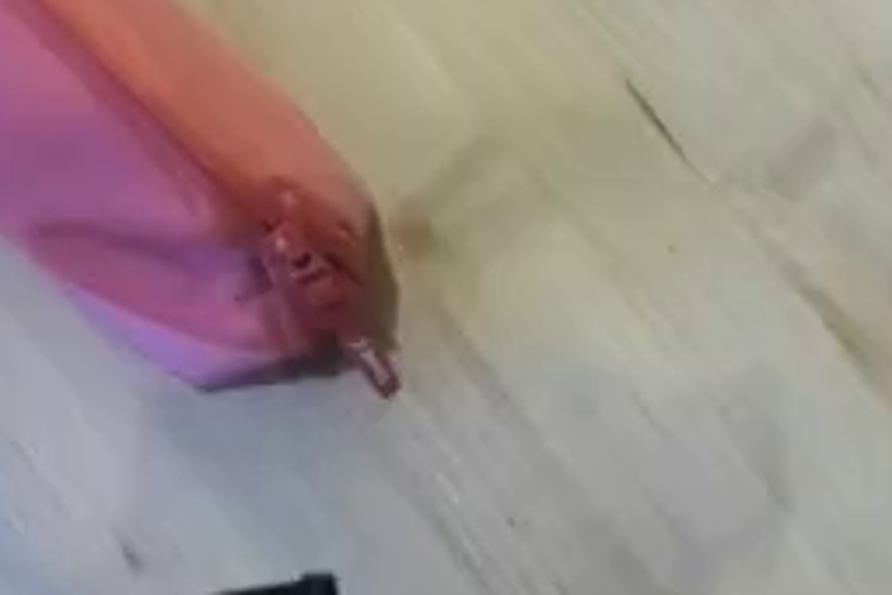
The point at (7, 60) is 0.072 m above the table.
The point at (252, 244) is 0.066 m above the table.
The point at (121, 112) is 0.075 m above the table.
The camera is 0.386 m above the table.
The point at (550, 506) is 0.000 m above the table.
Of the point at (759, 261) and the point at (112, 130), the point at (112, 130) is higher.
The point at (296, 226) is 0.071 m above the table.
